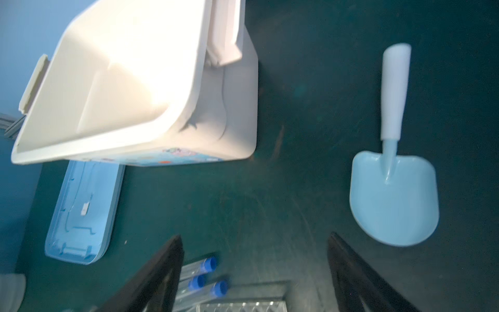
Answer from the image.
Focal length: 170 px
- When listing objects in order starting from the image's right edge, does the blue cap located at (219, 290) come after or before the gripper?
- After
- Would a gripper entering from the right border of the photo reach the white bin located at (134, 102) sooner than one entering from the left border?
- No
